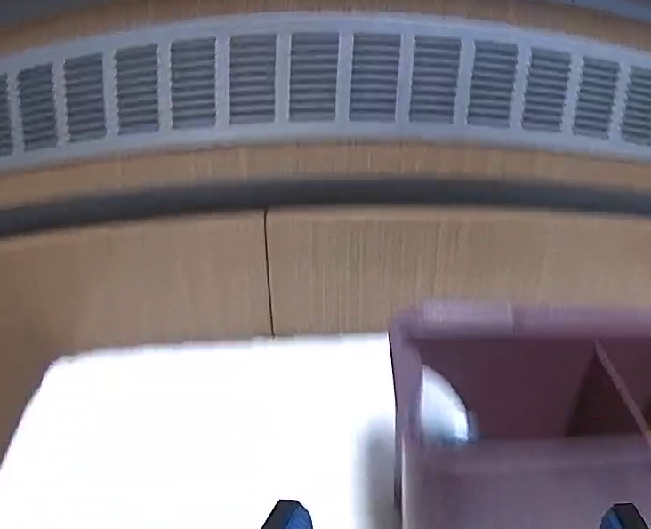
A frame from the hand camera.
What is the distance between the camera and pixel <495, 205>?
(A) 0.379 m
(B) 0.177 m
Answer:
A
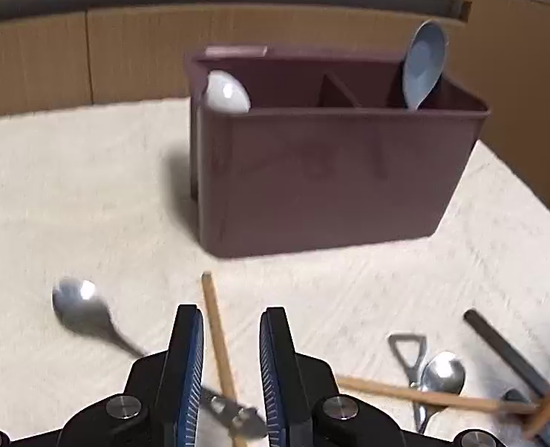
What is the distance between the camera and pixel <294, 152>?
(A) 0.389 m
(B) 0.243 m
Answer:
B
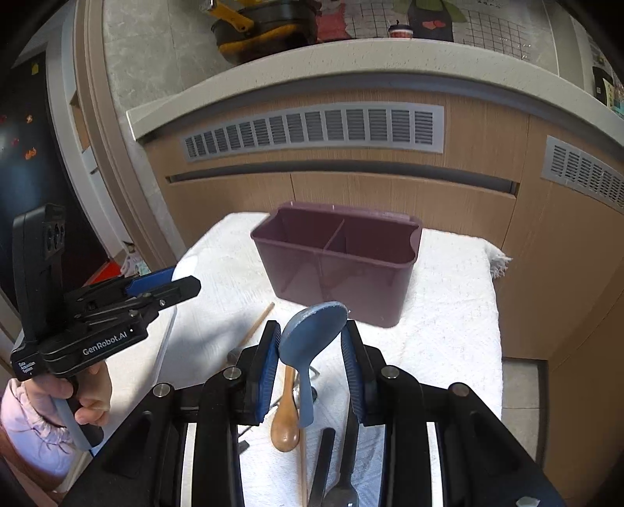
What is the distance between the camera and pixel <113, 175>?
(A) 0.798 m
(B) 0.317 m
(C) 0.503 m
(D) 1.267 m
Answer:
C
